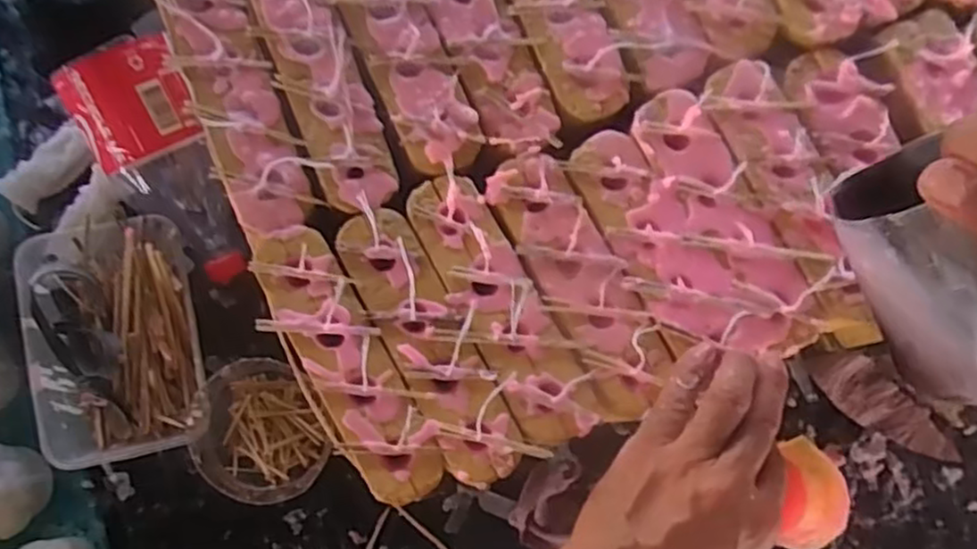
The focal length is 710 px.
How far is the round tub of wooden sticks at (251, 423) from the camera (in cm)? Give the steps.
Endpoints: (260, 357), (260, 506)
Actual span ~ 11.5 cm
Span in the image = 506 - 357 = 149 px
Distance from the camera = focal length * actual span / span in the image = 710 * 11.5 / 149 = 54.8 cm
